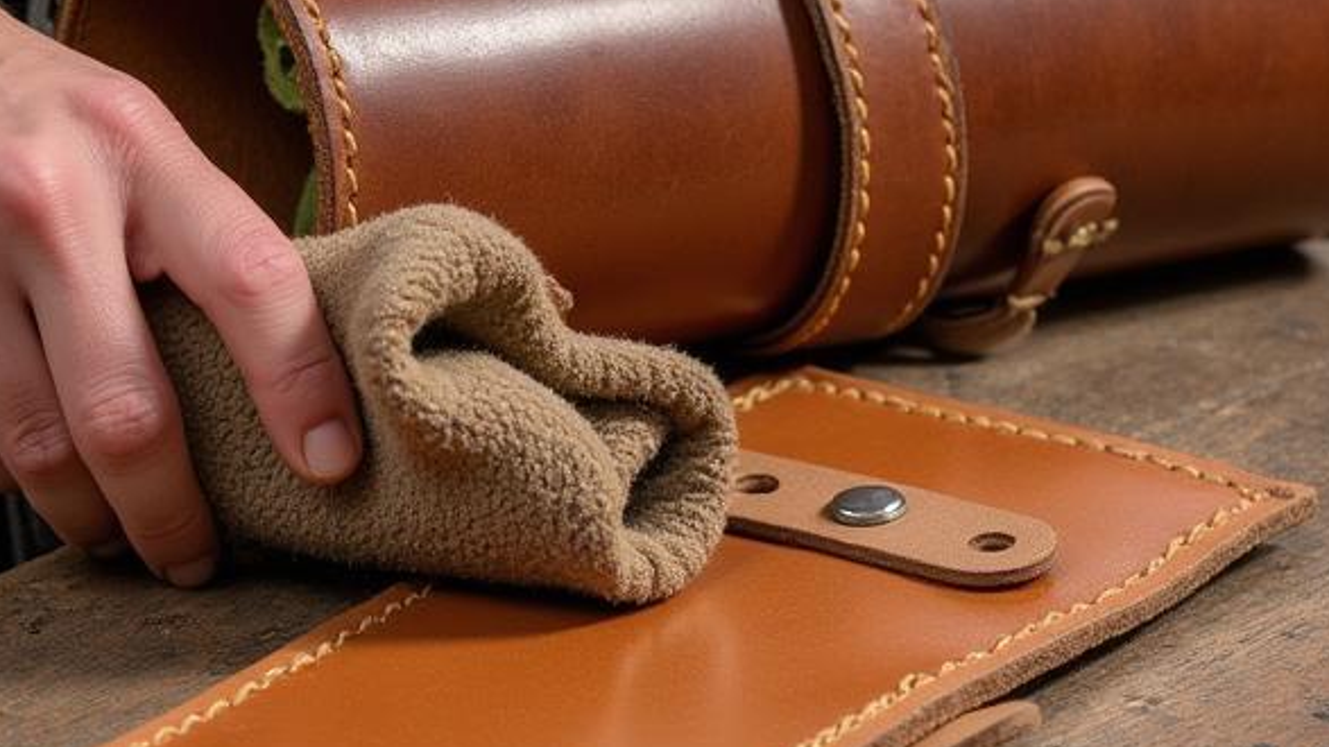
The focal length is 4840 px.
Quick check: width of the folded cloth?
66 mm
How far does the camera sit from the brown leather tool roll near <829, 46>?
1028 mm
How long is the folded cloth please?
111 mm
